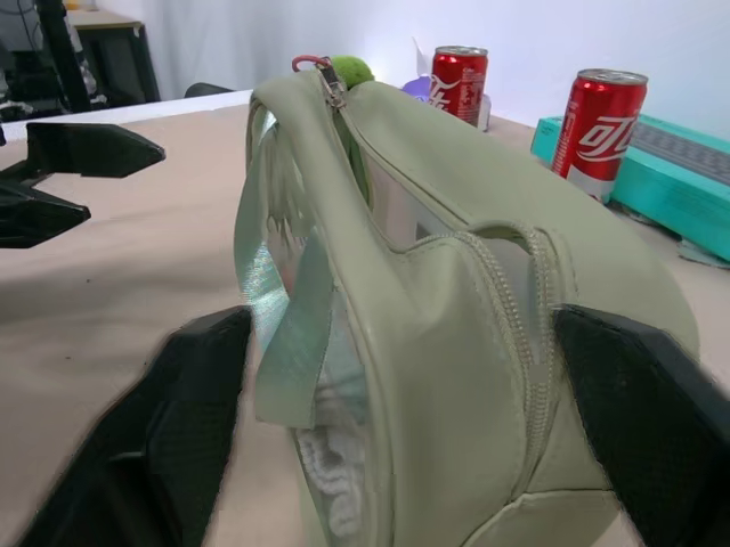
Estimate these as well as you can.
Question: What's the depth to the point at <655, 358> in mm? Roughly is fine.
Answer: 70 mm

Question: please estimate depth for the point at <655, 181>
Answer in mm. Roughly is fine.
Answer: 394 mm

Question: Work out how far the point at <617, 403> is from the camera's viewpoint. Answer in mm. Roughly is fine.
Answer: 78 mm

Question: How far is the point at <686, 182> to the point at <617, 403> in mm? Roughly is fine.
Answer: 385 mm

Question: Say the depth of the point at <686, 182>. Answer in mm. Roughly is fine.
Answer: 372 mm

Question: Identify the one closer to the camera: the point at <419, 348> or the point at <252, 177>.
Answer: the point at <419, 348>

